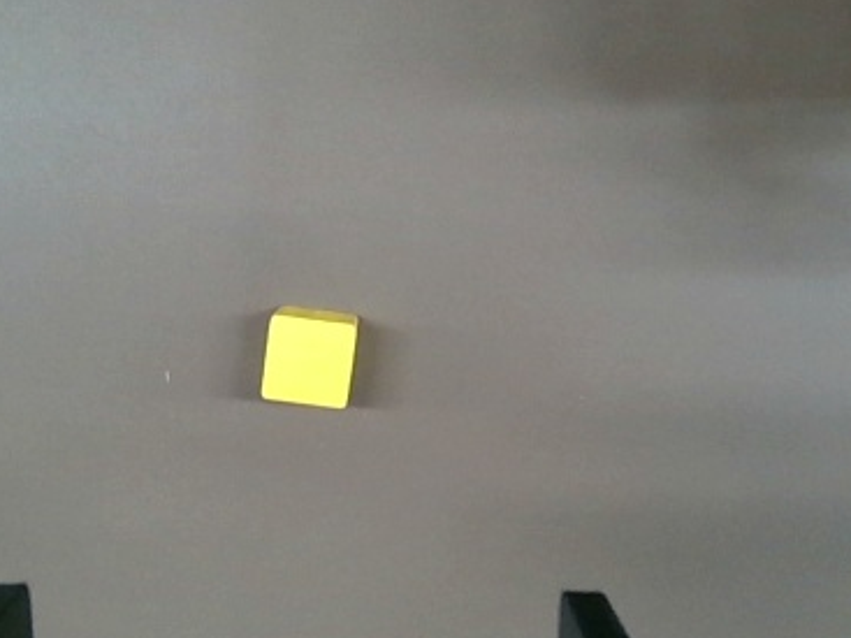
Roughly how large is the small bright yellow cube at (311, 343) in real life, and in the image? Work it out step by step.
Actual size ≈ 5.5 cm
Edge pixels: (304, 405), (315, 310)
Apparent size = sqrt((315 - 304)^2 + (405 - 310)^2) = 96 px
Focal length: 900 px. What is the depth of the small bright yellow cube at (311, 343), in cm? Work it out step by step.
Distance from the camera = focal length * actual size / apparent size = 900 * 5.5 / 96 = 51.6 cm
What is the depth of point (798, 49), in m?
0.542
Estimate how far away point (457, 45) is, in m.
0.546
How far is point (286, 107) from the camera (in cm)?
55.1
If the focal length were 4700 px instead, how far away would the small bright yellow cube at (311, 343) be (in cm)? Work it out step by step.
Distance from the camera = focal length * actual size / apparent size = 4700 * 5.5 / 96 = 269.3 cm
